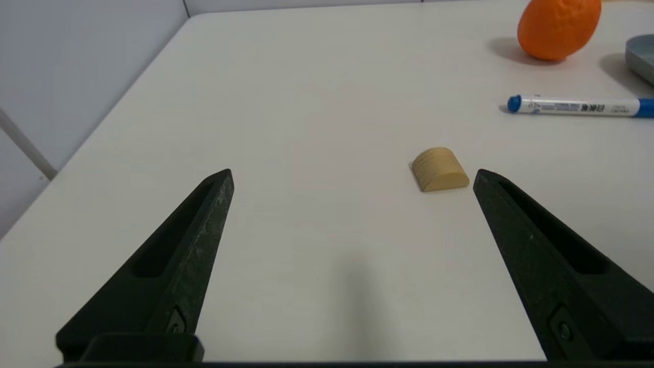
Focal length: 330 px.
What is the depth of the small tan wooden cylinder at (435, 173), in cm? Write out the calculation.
True span ≈ 3.3 cm
Opposite edges: (418, 182), (458, 162)
Apparent span = √((458 − 418)² + (182 − 162)²) = 45 px
Depth = focal length × true span ÷ apparent span = 330 × 3.3 ÷ 45 = 24.2 cm
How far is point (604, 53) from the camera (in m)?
0.389
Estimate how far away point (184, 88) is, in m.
0.384
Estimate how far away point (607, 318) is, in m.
0.064
